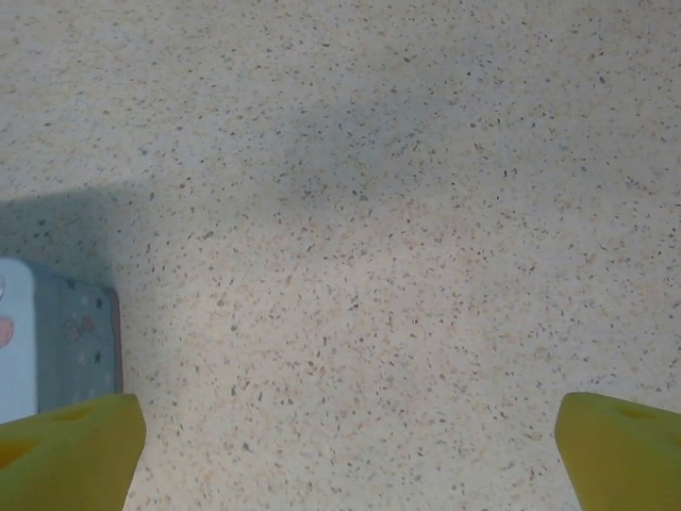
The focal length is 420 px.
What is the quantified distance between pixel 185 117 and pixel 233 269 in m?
0.112

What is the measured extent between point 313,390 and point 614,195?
22.9cm

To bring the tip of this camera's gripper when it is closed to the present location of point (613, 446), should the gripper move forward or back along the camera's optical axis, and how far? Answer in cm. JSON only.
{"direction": "back", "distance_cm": 1.8}

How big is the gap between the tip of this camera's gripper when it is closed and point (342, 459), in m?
0.163

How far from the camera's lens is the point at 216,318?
253 mm

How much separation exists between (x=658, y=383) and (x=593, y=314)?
0.053 metres

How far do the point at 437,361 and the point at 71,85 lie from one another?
1.010ft

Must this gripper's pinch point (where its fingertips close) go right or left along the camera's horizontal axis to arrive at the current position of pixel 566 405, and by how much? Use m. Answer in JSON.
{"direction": "right", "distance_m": 0.048}

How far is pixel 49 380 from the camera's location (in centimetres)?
18.1

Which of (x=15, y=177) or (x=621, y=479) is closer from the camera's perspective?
(x=621, y=479)

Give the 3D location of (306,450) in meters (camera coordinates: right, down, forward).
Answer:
(-0.020, 0.109, 0.236)

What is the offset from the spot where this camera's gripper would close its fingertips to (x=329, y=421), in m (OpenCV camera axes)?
(-0.009, 0.058, 0.147)

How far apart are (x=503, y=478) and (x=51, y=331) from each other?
0.245 meters

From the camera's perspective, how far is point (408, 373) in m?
0.246

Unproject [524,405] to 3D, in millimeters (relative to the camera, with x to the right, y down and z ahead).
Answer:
(106, 85, 241)

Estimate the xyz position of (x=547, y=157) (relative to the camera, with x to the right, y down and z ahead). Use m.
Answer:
(0.136, -0.068, 0.275)

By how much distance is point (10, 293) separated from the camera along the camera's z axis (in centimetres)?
17.9

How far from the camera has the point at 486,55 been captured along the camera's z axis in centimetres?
29.2

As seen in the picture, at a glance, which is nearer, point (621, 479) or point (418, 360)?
point (621, 479)

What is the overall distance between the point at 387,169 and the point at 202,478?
0.709ft

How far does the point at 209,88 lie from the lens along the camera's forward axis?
28.6 centimetres

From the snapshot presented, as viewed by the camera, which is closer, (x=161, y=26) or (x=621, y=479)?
(x=621, y=479)

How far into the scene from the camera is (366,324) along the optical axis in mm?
252

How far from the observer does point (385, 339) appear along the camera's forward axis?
0.820ft

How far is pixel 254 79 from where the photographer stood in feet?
0.944

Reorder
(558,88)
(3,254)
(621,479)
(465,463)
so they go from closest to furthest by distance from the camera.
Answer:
(621,479)
(465,463)
(3,254)
(558,88)

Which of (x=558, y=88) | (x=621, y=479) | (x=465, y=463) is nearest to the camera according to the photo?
(x=621, y=479)
